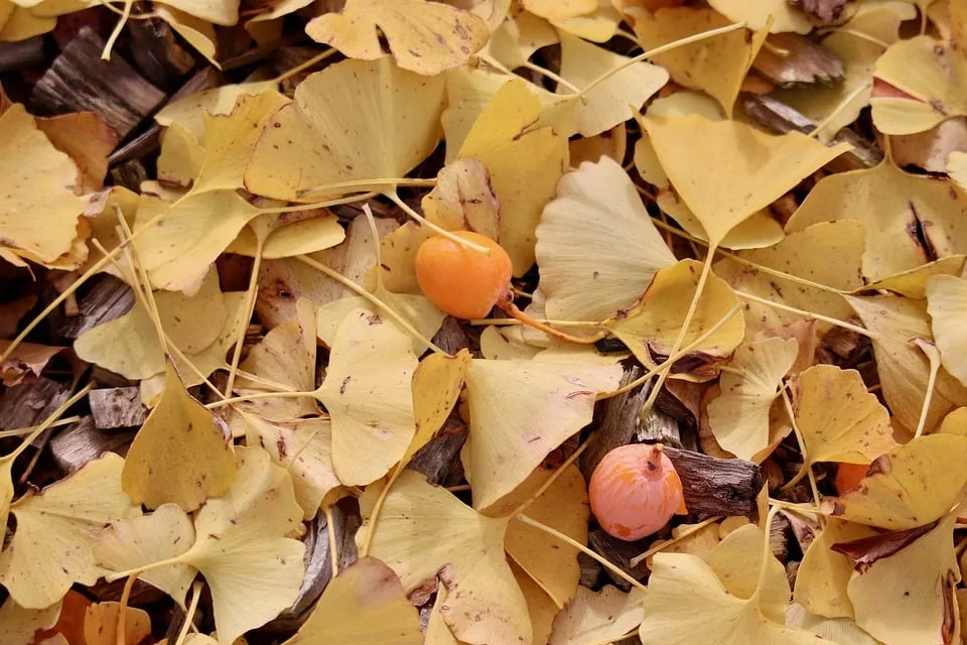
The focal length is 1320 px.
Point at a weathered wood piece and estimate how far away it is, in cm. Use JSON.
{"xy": [806, 125], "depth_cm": 38.4}
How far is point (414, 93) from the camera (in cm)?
36.2
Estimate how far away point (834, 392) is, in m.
0.342
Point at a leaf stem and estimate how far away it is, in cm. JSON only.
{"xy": [371, 301], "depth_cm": 35.5}
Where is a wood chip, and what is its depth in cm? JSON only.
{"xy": [96, 86], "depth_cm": 37.6}
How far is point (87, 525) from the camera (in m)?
0.334
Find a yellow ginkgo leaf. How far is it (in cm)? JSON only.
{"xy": [743, 160], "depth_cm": 36.7}
